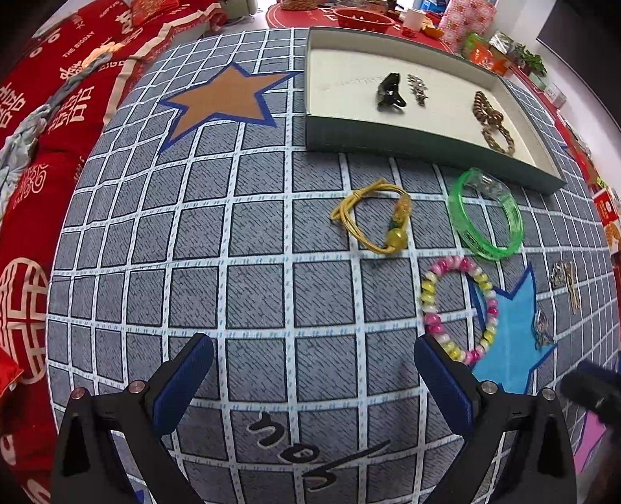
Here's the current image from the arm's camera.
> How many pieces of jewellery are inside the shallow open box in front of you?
Three pieces
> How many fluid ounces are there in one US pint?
There are 16 US fluid ounces in one US pint.
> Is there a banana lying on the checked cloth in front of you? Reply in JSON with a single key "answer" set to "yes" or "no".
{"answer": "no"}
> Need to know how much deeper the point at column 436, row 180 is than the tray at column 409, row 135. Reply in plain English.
That's about 2.2 cm.
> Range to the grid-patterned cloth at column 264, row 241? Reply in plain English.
14.3 cm.
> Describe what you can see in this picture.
Two dark gripper fingers with blue pads reach over a grey grid-patterned cloth with star shapes, where bracelets and other small jewellery lie beside and inside a shallow open box, with red fabric to the left.
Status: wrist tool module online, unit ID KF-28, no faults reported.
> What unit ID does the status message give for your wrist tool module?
The wrist tool module's unit ID is KF-28.
